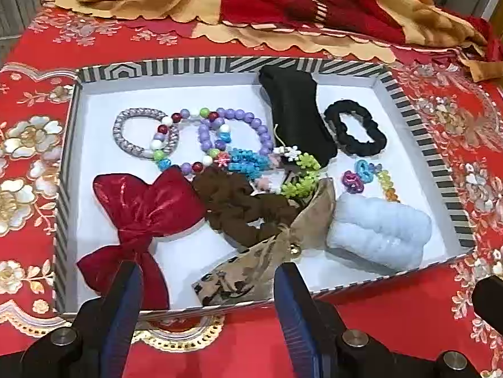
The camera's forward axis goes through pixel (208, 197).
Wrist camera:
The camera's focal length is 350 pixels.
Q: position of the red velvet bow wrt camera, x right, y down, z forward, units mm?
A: [-45, 17, 245]
